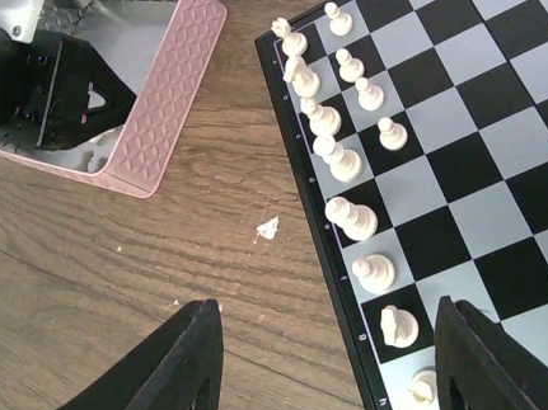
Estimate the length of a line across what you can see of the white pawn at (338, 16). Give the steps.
Actual span ≈ 2.2 cm
Opposite edges: (335, 4), (344, 34)
Apparent span = sqrt((344 - 335)^2 + (34 - 4)^2) = 31 px
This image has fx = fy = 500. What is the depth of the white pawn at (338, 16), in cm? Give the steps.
Depth = focal length * actual span / apparent span = 500 * 2.2 / 31 = 35.5 cm
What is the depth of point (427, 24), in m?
0.310
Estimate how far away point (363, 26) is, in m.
0.329
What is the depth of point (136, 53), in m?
0.430
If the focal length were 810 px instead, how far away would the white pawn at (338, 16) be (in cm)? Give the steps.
Depth = focal length * actual span / apparent span = 810 * 2.2 / 31 = 57.5 cm
